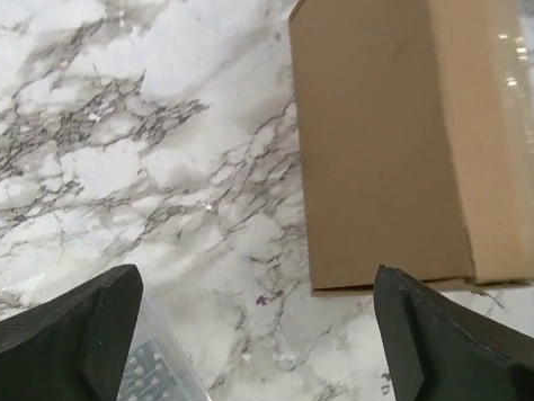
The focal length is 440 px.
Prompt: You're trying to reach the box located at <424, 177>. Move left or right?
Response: Going by the photo, right.

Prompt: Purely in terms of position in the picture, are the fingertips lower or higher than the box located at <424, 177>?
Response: The fingertips are lower in the picture.

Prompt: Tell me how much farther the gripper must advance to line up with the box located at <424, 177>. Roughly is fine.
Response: 10 centimetres more.

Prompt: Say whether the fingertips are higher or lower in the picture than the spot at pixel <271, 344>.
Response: In the picture, the fingertips appear higher than the spot at pixel <271, 344>.

